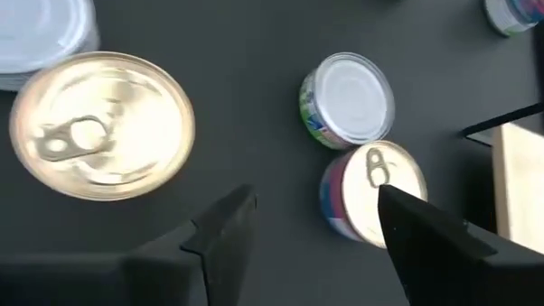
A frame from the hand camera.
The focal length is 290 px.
- Give me the range from the camera to the gold tin seen at (380, 165). (in centimeters) Number only.
= 23.7
- How much left-right adjustment before the fingers are lined up with the gold tin seen at (380, 165)? (in centimeters)
= right by 6.1
